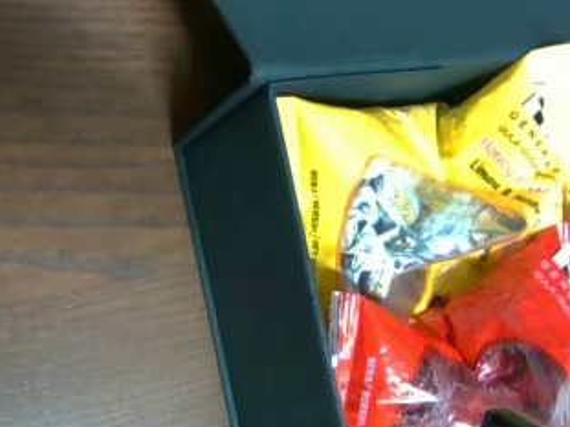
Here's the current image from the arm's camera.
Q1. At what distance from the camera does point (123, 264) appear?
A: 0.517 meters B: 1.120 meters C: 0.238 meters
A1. C

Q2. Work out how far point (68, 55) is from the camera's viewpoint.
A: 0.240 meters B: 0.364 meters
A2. A

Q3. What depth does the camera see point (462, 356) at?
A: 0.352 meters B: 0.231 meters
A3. B

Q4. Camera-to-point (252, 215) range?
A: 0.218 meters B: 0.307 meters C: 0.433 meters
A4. A

